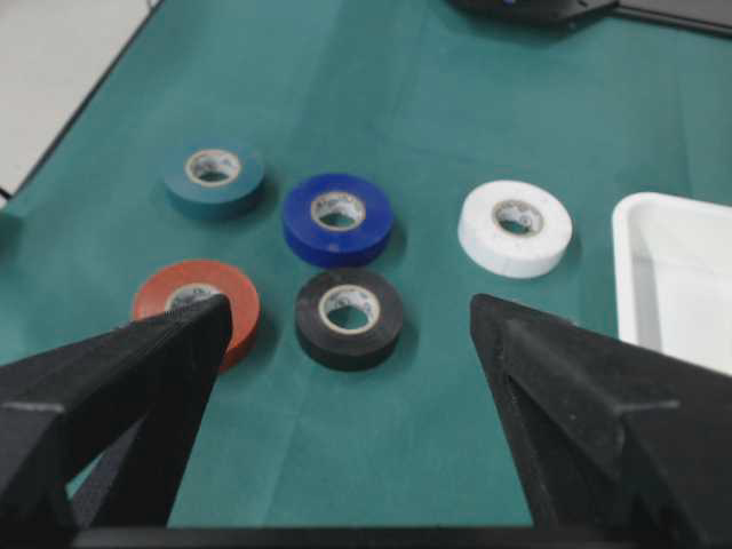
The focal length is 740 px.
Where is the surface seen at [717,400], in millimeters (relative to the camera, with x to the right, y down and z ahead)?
(42, 14, 88)

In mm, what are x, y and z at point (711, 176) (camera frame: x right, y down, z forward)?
(274, -86, 581)

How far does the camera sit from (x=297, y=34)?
65.4 cm

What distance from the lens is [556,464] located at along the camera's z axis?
125 millimetres

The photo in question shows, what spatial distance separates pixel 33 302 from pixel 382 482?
235 mm

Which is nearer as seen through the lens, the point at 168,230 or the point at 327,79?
the point at 168,230

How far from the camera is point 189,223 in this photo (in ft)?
1.641

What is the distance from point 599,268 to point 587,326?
54 millimetres

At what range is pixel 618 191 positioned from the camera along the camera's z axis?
559 millimetres

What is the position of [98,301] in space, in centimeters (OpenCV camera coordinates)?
(-16.0, 0.9, 45.2)

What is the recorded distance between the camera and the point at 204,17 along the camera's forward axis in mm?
658

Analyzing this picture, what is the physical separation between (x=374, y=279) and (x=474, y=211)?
0.093 metres

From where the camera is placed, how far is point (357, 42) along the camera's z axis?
0.655 meters

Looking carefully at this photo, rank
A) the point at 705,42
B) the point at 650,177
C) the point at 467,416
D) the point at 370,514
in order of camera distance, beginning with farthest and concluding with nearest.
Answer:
the point at 705,42 → the point at 650,177 → the point at 467,416 → the point at 370,514

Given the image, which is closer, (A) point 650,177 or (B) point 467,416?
(B) point 467,416

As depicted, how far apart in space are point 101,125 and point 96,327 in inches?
7.46

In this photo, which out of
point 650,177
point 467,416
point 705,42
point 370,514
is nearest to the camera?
point 370,514

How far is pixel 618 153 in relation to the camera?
1.930ft

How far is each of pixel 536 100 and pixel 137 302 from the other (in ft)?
1.235

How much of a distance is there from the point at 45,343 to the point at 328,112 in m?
0.281

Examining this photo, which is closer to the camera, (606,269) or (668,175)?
(606,269)

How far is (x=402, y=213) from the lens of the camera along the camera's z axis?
1.720 ft

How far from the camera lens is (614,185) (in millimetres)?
564
